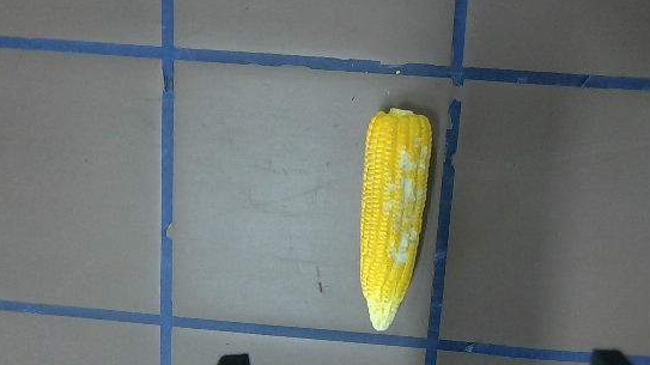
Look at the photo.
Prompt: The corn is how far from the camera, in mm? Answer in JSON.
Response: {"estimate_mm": 421}

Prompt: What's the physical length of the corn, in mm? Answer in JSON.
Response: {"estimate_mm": 185}

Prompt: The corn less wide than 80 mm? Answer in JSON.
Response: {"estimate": true}

